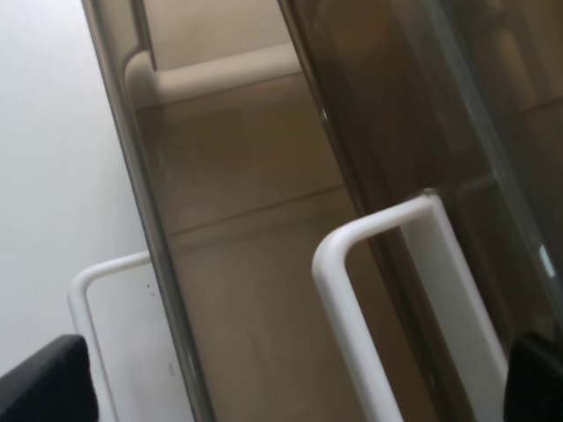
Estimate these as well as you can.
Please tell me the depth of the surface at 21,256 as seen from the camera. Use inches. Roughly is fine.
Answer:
The surface at 21,256 is at a depth of 11 in.
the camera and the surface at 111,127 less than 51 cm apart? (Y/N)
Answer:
Y
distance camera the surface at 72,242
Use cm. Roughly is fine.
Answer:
The camera sees the surface at 72,242 at a depth of 28 cm.
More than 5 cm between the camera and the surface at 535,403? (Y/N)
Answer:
Y
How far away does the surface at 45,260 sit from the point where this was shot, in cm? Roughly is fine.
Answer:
The estimated depth of the surface at 45,260 from the camera is 27 cm.
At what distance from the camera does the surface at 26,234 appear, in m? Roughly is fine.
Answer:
The depth of the surface at 26,234 is 0.27 m.
